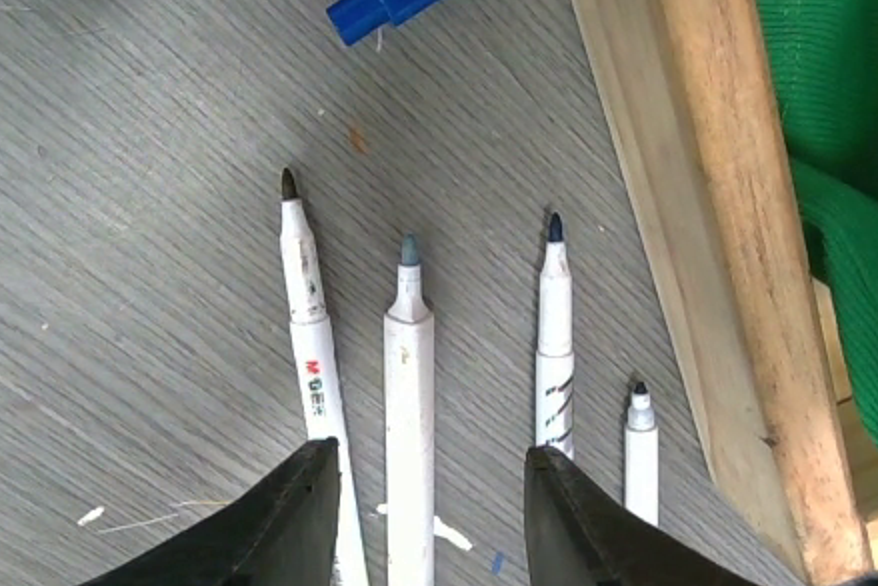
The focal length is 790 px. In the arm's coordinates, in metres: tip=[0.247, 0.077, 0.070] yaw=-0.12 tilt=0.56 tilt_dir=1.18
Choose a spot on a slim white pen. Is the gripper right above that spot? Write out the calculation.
Slim white pen: at (313, 327)
Spot straight below the gripper: (399, 371)
Offset right in the picture ≈ -0.021 m
Offset up in the picture ≈ 0.012 m
Picture right, in the arm's axes = (cos(yaw), sin(yaw)) = (cos(-0.12), sin(-0.12)) = (0.993, -0.120)
Picture up, in the arm's axes = (-sin(yaw), cos(yaw)) = (0.120, 0.993)
Move = offset right × picture right + offset up × picture up = -0.021 × (0.993, -0.120) + 0.012 × (0.120, 0.993) = (-0.019, 0.014) m
Goal = tip + move = (0.247, 0.077) + (-0.019, 0.014) = (0.228, 0.091) m
Length of the move = √((-0.019)² + 0.014²) = 0.024 m
Lined up (within 0.02 m)? 0.024 ≥ 0.02, so no
